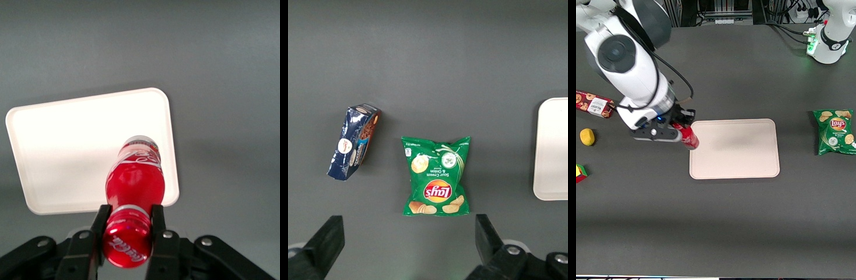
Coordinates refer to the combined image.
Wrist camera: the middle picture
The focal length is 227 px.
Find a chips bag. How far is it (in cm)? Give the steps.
Position in the image: (436, 174)
Edge pixels: (436, 142), (436, 215)
Apparent span = 215 - 142 = 73 px
Real span ~ 17.6 cm
Depth = focal length * real span / apparent span = 227 * 17.6 / 73 = 54.7 cm
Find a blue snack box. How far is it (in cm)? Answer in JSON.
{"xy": [354, 141], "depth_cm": 45.2}
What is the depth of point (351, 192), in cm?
59.1
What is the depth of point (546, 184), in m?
0.576
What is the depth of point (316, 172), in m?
0.578
